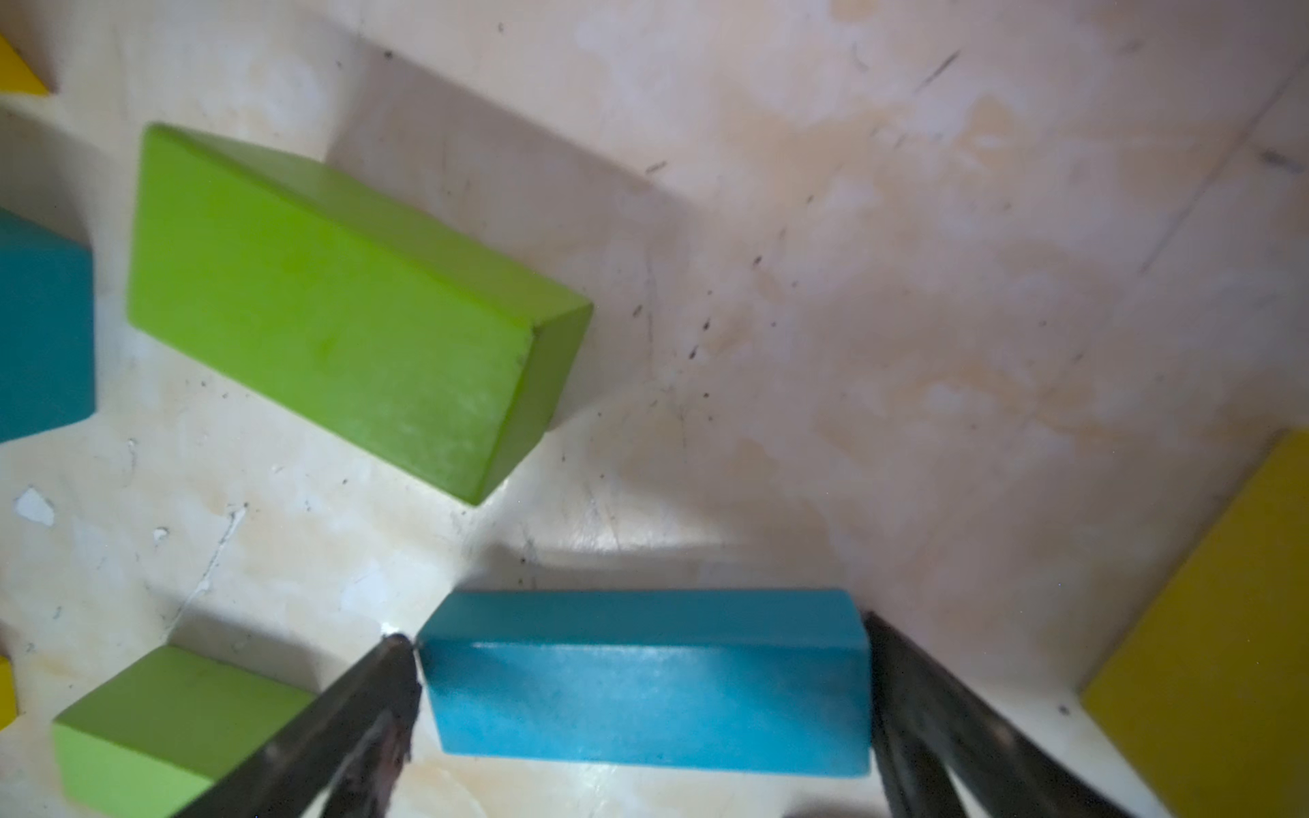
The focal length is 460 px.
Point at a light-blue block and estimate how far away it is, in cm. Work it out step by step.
Location: (711, 679)
Edges: (427, 683), (870, 683)
Span in the image = 870 − 427 = 443 px
Real span ≈ 8.6 cm
Distance = focal length × real span / span in the image = 460 × 8.6 / 443 = 8.9 cm
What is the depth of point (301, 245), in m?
0.06
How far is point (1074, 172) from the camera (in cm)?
7.1
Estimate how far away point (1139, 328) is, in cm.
7.4
